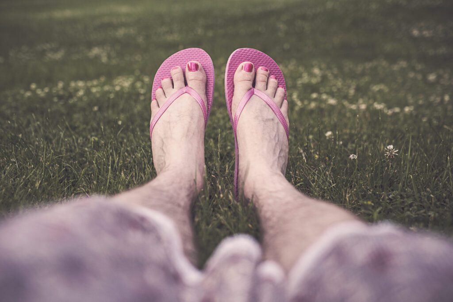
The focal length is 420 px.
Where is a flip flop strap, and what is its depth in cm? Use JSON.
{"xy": [173, 99], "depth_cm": 68.7}
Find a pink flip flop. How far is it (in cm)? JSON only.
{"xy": [229, 91], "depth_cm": 69.9}
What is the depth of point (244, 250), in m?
0.348
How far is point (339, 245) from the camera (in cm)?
33.8
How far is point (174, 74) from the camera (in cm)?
72.9
